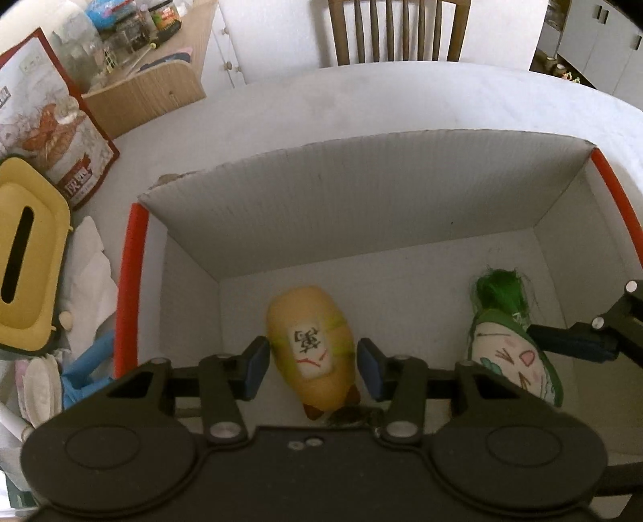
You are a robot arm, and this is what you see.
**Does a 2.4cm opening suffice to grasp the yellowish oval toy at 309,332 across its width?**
No.

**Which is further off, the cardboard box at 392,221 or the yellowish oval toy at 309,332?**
The cardboard box.

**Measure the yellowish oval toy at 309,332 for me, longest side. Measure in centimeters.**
6.9cm.

